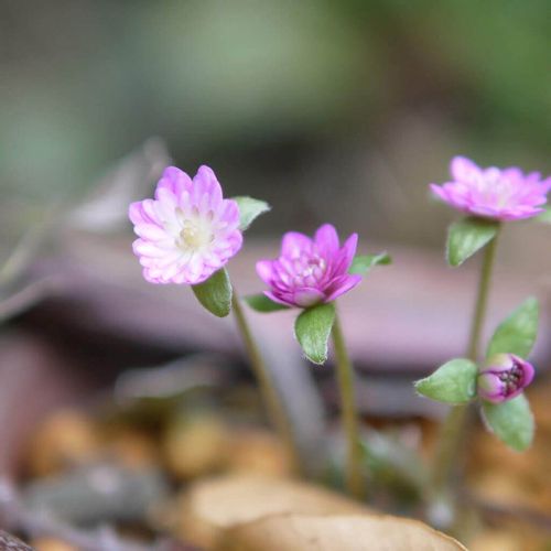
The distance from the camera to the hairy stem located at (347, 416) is 21.8 centimetres.
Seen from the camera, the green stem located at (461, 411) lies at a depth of 21.6 centimetres.
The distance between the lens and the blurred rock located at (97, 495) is 24.7 centimetres.
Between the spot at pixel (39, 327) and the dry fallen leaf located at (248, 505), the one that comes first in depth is the dry fallen leaf located at (248, 505).
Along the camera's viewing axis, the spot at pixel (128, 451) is 26.9 centimetres out.
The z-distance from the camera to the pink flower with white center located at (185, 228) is 19.7 centimetres.
